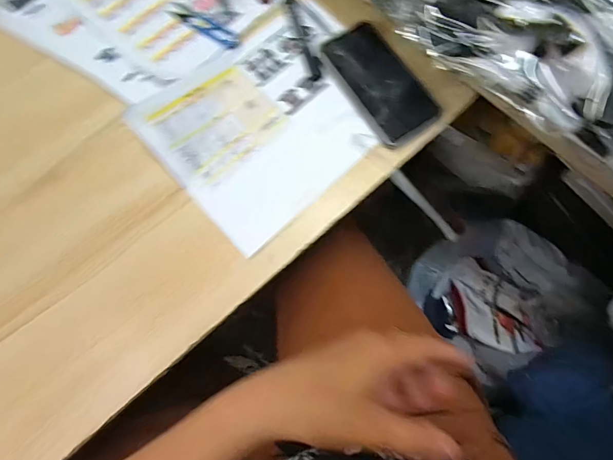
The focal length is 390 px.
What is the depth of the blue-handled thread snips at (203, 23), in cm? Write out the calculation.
Edge pixels: (170, 5), (239, 45)
Real size ≈ 10.2 cm
Size in the image = √((239 - 170)² + (45 - 5)²) = 80 px
Distance from the camera = focal length × real size / size in the image = 390 × 10.2 / 80 = 49.7 cm
